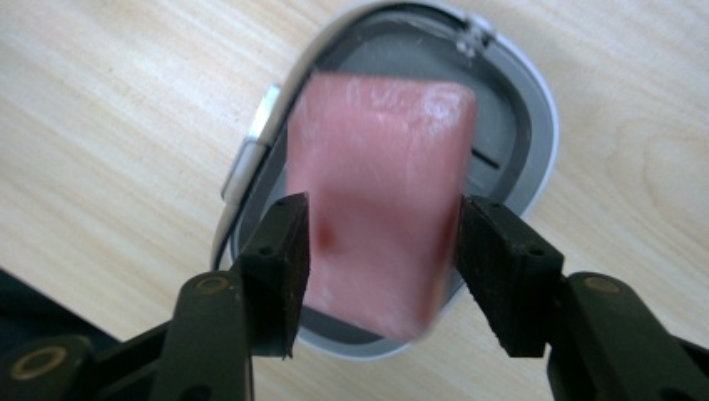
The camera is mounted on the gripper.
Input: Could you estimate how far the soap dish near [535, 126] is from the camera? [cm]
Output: 14.1 centimeters.
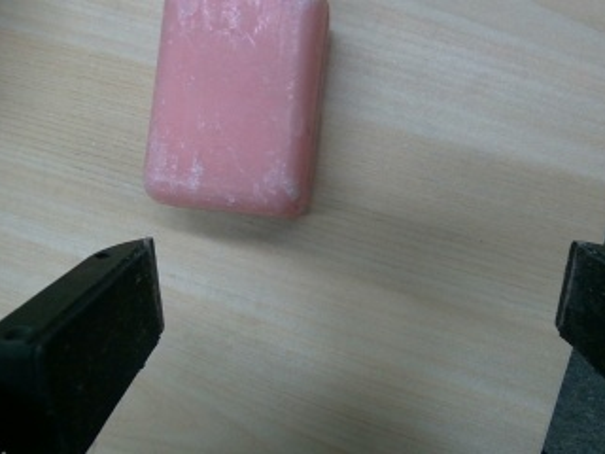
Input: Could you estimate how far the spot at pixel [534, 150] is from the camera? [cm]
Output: 14.1 centimeters.
